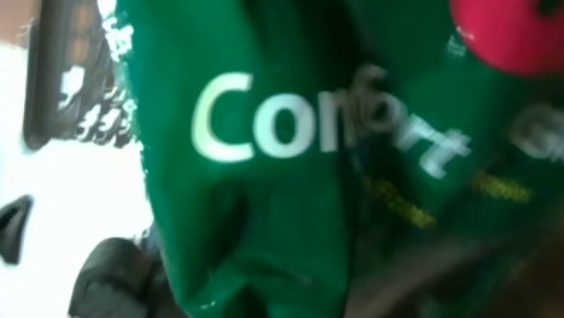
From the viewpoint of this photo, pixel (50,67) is forty-seven centimetres away.
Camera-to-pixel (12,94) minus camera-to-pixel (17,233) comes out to two hundred three centimetres.
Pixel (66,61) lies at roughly forty-seven centimetres from the camera.
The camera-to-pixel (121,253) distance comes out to forty-four centimetres.
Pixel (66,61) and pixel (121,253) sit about twenty-one centimetres from each other.
